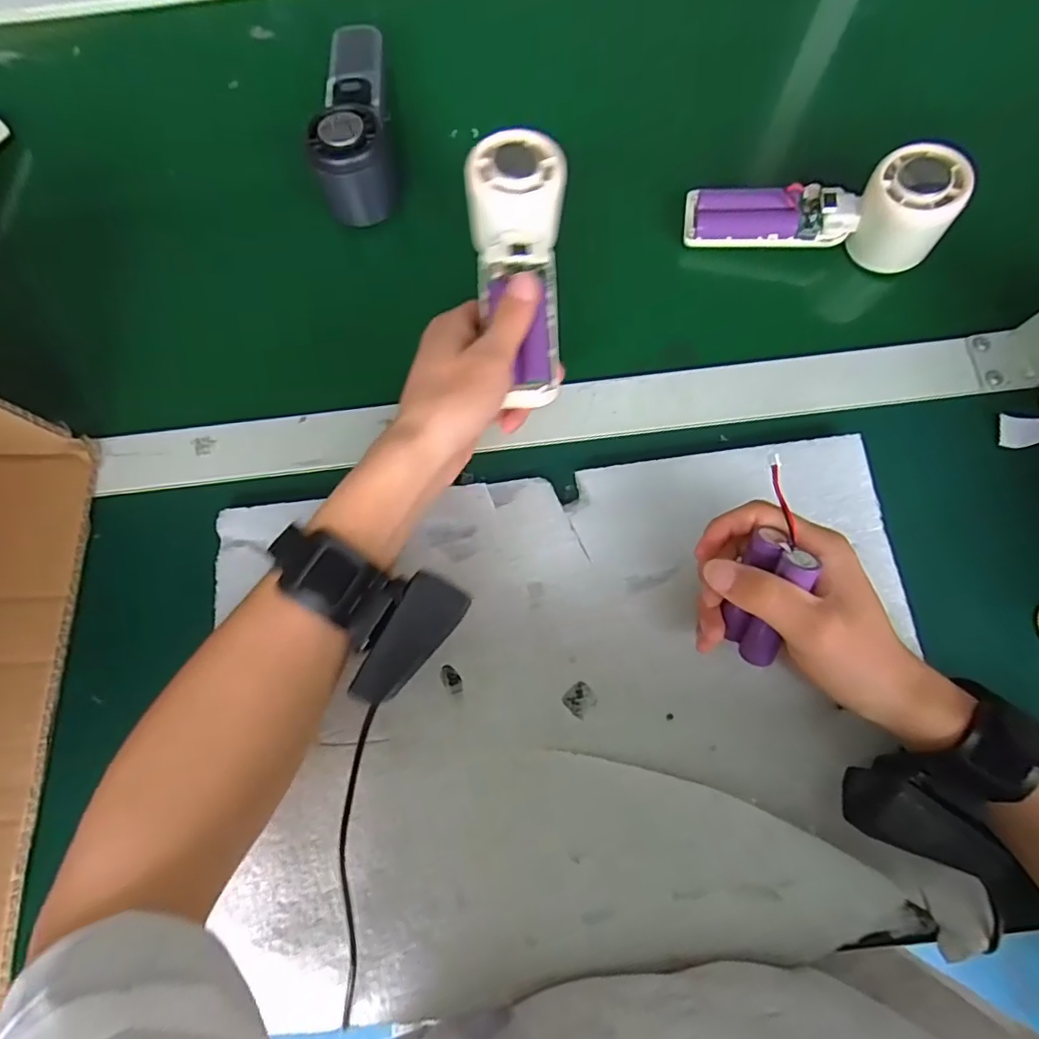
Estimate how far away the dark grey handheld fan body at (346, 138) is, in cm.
41.9
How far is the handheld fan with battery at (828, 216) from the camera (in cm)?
39.0
